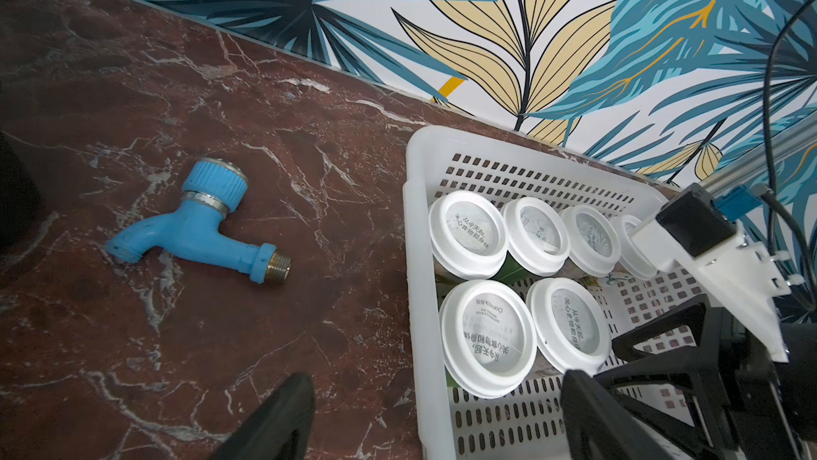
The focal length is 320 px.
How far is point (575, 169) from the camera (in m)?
0.332
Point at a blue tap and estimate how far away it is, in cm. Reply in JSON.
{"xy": [196, 237], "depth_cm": 22.0}
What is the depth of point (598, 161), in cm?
64.9
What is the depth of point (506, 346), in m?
0.221
